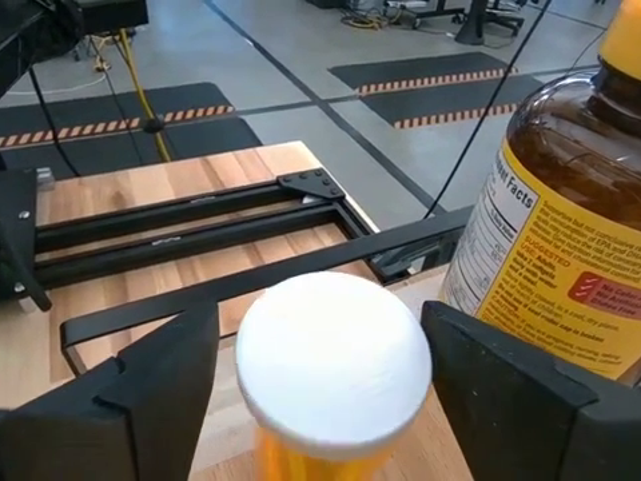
- Tell me how far into the scene the big yellow bottle @ column 589, row 229 sits, measured from the camera. Report lengths in m.
= 0.111
- How far into the scene is the surface at column 517, row 418, counting from the camera? Report lengths in m.
= 0.073
- Need depth of the surface at column 218, row 86 from the camera. Report lengths in m.
= 2.932
- When you look at this photo, can you tell me which of the two, the surface at column 212, row 437 or the surface at column 622, row 94, is positioned farther away from the camera that took it?
= surface at column 212, row 437
- distance camera the surface at column 47, row 74
Report lengths in m.
= 2.795
- How far would I have to move to get from the surface at column 501, row 63 to the big yellow bottle @ column 589, row 229 in a straight line? Report lengths in m.
= 4.151
